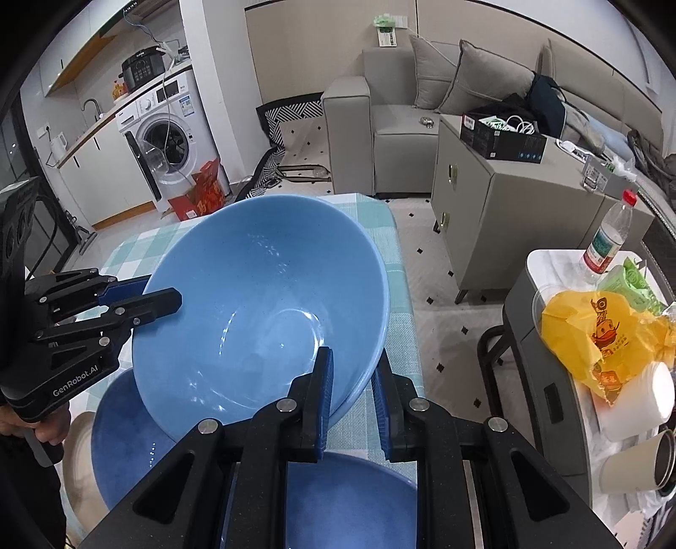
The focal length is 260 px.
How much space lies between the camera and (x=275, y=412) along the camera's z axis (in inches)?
2.86

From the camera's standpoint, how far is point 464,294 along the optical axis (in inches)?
30.11

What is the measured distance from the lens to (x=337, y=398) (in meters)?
0.12

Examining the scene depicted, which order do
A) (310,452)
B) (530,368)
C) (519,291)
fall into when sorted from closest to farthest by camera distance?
1. (310,452)
2. (530,368)
3. (519,291)

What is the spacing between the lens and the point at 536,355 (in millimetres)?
401

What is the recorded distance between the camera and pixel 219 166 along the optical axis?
121.8cm

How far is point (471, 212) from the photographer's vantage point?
55.4 centimetres

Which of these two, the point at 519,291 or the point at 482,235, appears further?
the point at 482,235

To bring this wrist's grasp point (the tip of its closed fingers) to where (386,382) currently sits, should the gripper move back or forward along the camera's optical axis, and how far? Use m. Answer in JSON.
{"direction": "back", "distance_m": 0.037}

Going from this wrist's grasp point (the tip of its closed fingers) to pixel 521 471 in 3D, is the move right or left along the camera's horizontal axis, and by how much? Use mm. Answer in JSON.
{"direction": "right", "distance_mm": 46}

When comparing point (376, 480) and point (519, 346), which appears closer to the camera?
point (376, 480)

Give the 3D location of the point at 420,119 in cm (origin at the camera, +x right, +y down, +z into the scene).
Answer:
(32.6, -80.7, 98.2)

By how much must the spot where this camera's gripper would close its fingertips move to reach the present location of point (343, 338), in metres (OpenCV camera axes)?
(-0.005, -0.007, 0.033)

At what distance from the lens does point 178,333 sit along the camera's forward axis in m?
0.16

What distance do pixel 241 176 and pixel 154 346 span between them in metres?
1.45

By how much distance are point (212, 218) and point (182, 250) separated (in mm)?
33

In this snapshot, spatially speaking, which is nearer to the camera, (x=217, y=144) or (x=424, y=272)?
(x=424, y=272)

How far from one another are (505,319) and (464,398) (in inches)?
9.75

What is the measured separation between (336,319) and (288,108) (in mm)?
1776

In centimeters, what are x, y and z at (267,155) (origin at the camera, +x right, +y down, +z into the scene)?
(-55.1, -91.4, 149.9)

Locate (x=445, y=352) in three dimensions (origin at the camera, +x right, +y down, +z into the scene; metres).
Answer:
(0.279, 0.176, 0.711)

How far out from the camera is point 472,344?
0.71m

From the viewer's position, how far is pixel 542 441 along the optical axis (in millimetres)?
337

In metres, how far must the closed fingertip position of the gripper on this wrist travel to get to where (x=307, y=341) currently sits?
0.07

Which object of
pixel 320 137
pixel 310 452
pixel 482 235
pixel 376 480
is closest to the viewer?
pixel 310 452

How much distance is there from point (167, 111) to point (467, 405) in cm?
180.1

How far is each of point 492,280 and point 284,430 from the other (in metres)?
0.72
